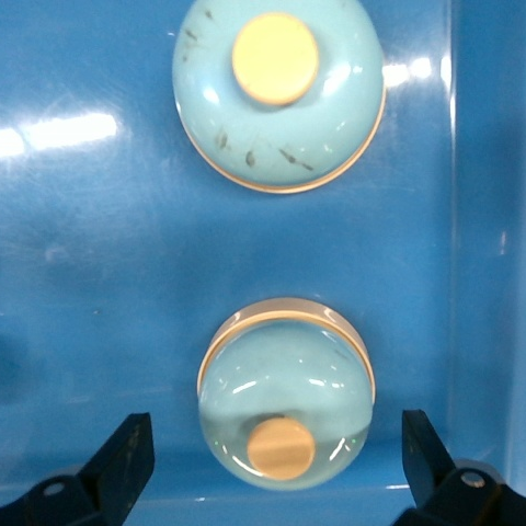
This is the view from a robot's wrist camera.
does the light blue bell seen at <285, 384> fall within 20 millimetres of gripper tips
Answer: Nope.
